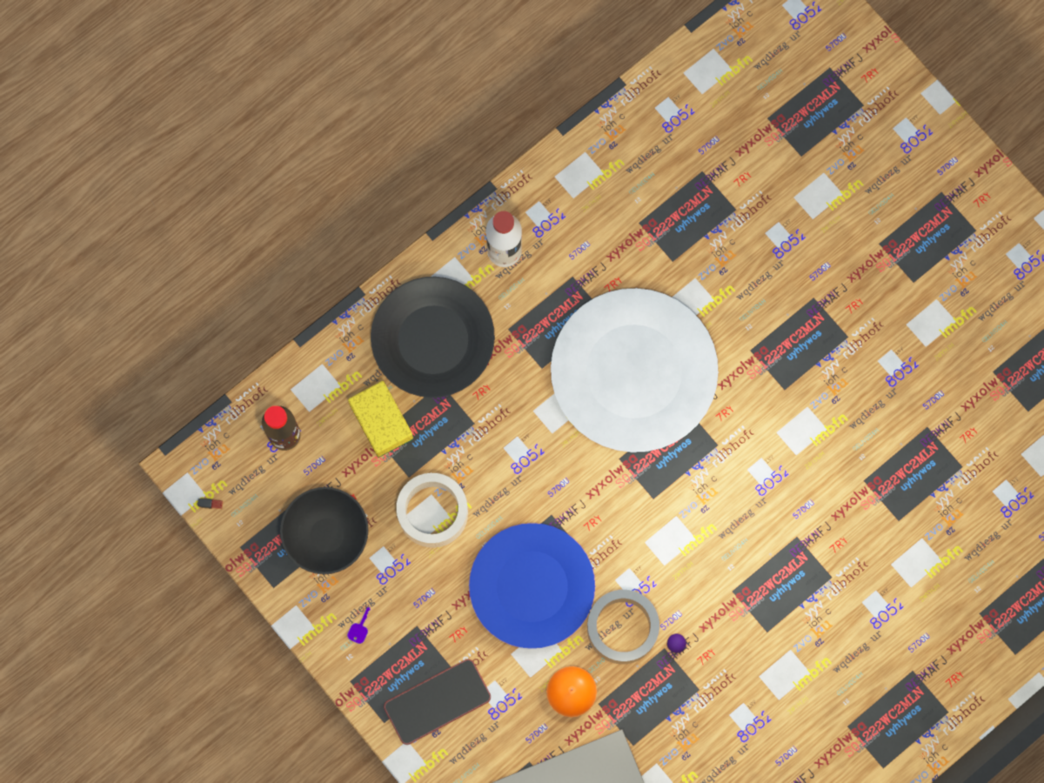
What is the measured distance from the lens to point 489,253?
3.751 meters

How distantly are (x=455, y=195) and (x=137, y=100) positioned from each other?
590 mm

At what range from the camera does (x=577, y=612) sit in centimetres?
366.9

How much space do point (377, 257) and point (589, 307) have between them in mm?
845

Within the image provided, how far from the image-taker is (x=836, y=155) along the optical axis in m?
3.813

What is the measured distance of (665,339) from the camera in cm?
375.5

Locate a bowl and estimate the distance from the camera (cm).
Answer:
(324, 531), 370.0 cm

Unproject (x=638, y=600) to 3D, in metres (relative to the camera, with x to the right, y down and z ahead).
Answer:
(0.163, 0.294, 3.636)

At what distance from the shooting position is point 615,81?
3836 millimetres

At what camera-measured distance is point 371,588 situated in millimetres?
3688

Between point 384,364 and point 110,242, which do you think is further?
point 110,242

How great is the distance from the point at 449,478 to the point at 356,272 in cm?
92.1

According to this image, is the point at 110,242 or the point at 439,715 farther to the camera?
the point at 110,242

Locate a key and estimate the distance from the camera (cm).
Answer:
(358, 630), 367.3 cm

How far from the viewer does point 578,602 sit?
367.2cm

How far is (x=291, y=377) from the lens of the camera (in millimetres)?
3748

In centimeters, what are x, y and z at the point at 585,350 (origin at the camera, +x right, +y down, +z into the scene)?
(9.1, -6.0, 374.9)

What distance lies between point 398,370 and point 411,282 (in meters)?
0.130
